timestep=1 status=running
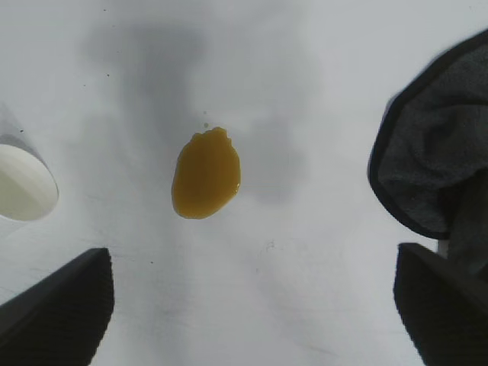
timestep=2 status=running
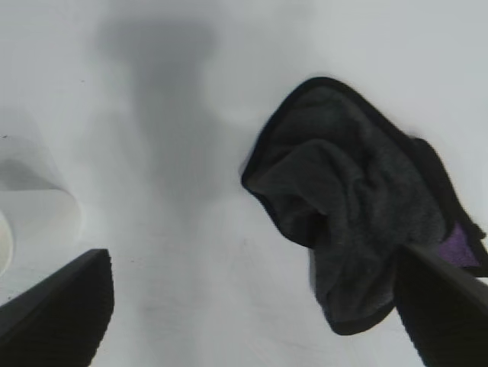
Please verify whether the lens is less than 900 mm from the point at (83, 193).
Yep
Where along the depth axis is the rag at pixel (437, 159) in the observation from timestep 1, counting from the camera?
241 mm
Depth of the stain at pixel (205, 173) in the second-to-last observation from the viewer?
299 mm
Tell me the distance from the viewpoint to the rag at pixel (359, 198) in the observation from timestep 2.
276 mm
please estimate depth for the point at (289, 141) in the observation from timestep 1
293 mm
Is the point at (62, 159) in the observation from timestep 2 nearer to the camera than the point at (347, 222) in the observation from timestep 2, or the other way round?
The point at (347, 222) in the observation from timestep 2
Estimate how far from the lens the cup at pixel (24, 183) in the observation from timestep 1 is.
351 mm
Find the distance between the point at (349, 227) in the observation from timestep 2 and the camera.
279 mm
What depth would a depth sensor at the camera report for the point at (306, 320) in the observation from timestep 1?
292 mm
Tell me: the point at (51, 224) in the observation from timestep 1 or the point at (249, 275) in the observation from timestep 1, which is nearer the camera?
The point at (249, 275) in the observation from timestep 1
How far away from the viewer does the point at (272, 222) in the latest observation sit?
300 mm
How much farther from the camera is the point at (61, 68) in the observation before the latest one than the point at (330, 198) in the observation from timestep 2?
68 mm
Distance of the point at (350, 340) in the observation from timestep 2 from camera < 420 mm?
Yep
